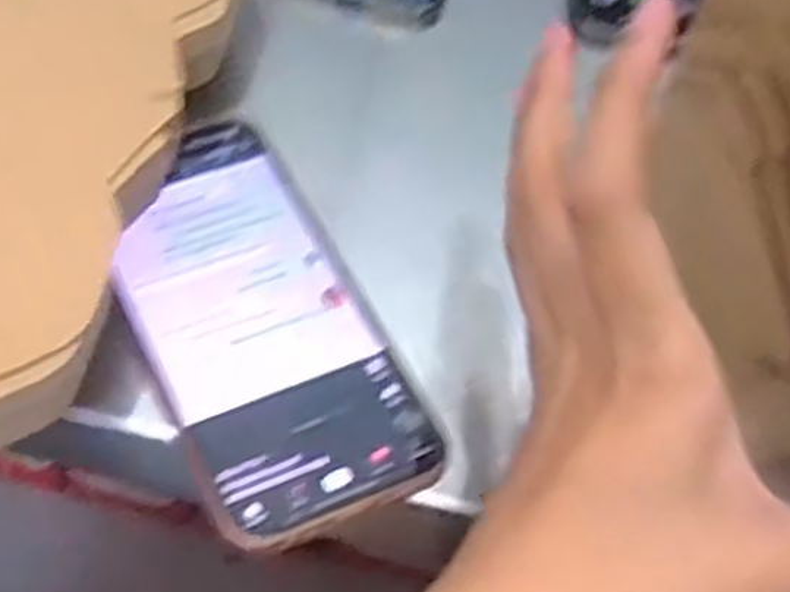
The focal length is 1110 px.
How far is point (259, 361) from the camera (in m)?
0.371
